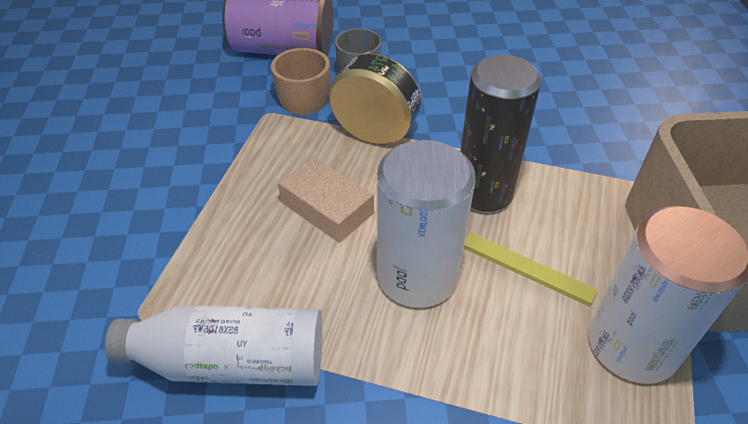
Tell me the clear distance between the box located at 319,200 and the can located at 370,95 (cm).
5.9 centimetres.

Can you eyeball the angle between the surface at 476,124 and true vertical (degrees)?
0 deg.

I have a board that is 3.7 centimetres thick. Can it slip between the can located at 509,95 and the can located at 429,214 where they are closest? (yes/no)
Yes.

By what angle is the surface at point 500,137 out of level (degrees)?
90 deg.

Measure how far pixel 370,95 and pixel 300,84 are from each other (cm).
8.5 centimetres.

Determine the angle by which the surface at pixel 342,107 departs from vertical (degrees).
0 deg.

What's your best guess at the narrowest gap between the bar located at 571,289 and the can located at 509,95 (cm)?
2.6 centimetres.

